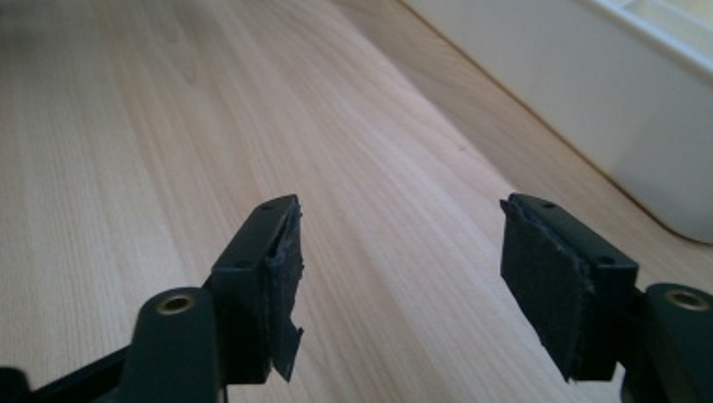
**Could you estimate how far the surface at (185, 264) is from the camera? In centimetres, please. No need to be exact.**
19 centimetres

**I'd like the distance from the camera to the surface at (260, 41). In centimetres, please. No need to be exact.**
27 centimetres

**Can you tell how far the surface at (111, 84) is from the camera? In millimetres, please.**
259 millimetres

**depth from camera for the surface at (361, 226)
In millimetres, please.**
193 millimetres

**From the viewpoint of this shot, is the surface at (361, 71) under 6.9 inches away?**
no

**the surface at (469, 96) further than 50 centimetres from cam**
no

